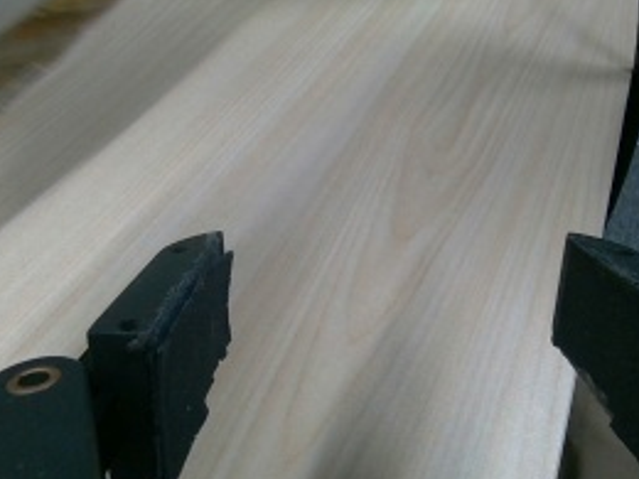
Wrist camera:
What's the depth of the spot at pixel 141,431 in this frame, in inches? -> That's 2.8 in.
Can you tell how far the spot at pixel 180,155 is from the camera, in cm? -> 20.5 cm.
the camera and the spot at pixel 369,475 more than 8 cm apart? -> yep
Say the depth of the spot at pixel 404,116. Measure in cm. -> Estimated at 22.8 cm.
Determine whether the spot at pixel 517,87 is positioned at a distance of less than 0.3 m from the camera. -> yep
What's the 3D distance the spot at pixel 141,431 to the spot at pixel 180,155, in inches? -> It comes to 5.8 in.
